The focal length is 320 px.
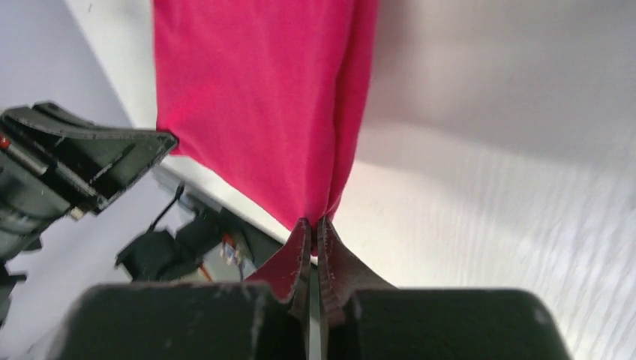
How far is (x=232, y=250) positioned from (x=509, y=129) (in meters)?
0.512

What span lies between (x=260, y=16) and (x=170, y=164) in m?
0.472

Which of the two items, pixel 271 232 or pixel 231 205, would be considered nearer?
pixel 271 232

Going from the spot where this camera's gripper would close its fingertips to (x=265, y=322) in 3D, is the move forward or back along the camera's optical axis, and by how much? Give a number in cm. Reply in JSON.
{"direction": "back", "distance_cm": 11.4}

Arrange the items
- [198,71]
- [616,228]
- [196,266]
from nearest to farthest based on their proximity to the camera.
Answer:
[616,228], [198,71], [196,266]

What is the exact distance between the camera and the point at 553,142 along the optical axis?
0.417 feet

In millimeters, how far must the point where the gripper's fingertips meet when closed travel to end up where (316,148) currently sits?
37

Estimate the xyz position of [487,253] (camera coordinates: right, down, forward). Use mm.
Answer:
(98, 42, 179)

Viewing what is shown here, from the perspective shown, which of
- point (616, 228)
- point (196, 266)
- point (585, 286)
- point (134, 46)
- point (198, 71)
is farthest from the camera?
point (196, 266)

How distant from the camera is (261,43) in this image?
0.668 feet

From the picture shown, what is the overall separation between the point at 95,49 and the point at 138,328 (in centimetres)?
66.3

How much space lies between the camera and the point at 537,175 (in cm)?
13.8

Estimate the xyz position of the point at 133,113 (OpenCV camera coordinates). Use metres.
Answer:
(-0.332, -0.120, 0.591)

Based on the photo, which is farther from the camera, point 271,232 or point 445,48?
point 271,232

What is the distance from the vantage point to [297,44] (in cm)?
17.9

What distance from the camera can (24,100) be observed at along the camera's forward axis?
568 millimetres

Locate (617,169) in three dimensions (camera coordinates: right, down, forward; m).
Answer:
(0.112, -0.003, 0.116)

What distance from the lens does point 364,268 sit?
0.084m

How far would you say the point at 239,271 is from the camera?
63.5cm

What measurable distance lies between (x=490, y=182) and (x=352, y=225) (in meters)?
0.125

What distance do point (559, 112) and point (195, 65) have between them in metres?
0.253

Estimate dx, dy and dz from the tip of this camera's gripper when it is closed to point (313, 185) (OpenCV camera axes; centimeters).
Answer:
(0.1, -1.5, 0.4)

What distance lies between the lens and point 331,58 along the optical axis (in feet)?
0.510

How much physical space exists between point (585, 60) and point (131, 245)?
572 mm

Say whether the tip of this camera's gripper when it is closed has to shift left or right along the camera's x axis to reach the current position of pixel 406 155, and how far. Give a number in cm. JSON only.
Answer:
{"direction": "right", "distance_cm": 5.4}

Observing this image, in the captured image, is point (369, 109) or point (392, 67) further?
point (369, 109)

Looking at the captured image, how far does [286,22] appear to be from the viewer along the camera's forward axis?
0.181 m
